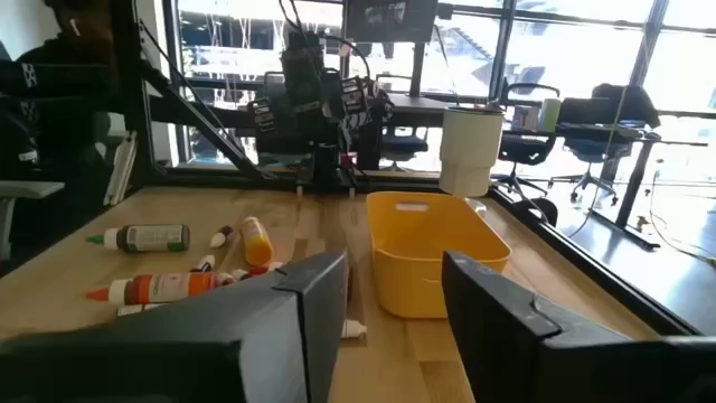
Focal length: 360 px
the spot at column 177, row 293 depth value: 35.9 centimetres
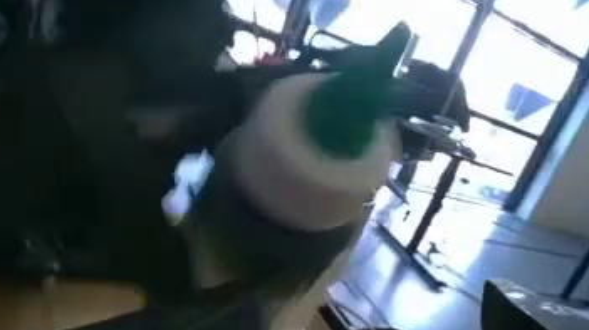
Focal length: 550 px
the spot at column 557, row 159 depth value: 491.7 centimetres
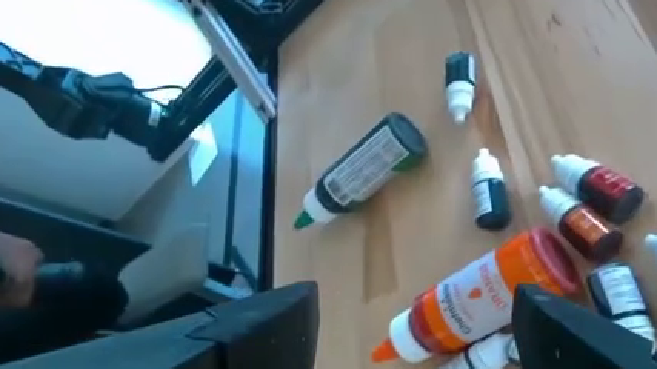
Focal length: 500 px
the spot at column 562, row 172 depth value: 23.6 centimetres
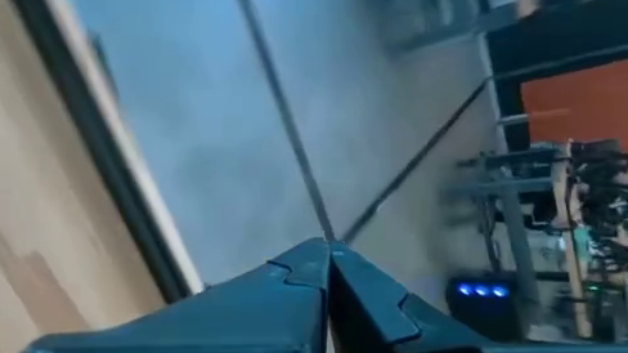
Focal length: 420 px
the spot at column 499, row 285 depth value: 306.6 centimetres
